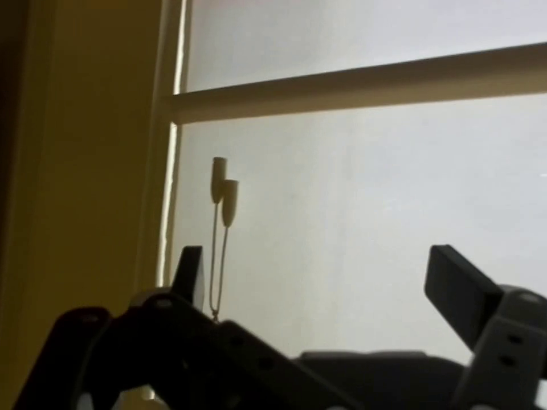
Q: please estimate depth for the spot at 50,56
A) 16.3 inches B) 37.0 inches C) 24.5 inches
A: A
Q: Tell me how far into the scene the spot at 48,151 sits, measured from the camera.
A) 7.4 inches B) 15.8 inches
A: B
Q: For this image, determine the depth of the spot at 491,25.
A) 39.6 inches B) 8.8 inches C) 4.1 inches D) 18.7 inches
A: B
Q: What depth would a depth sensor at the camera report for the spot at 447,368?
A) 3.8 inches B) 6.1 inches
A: A
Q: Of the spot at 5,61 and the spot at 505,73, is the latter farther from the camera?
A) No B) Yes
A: A
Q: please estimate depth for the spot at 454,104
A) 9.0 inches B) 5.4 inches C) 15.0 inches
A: A
